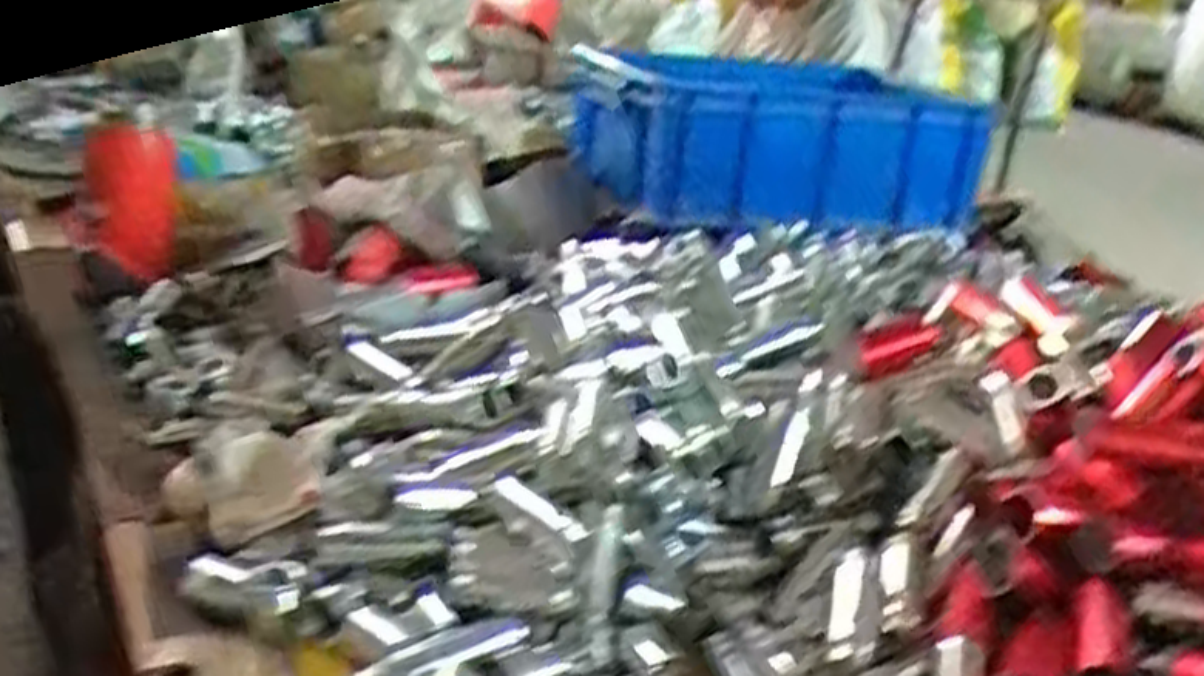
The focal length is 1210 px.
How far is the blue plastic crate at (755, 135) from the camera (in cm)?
119.8
